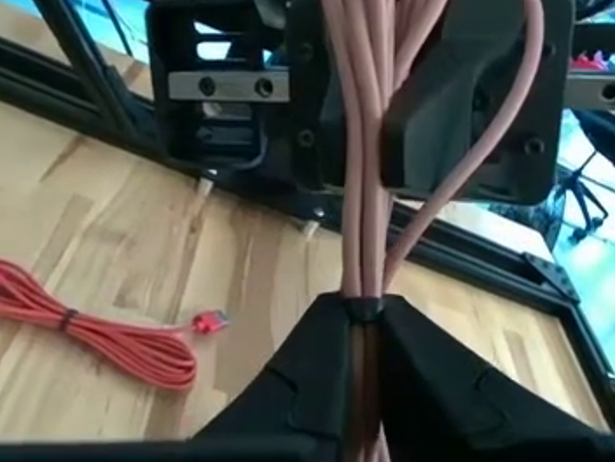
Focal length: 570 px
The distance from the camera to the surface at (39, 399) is 31.1 cm.
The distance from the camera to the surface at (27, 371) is 31.9 cm.
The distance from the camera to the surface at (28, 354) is 32.6 cm.
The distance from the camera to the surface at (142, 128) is 51.1 cm.
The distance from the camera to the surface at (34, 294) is 34.1 cm.
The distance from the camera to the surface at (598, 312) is 266.5 cm.
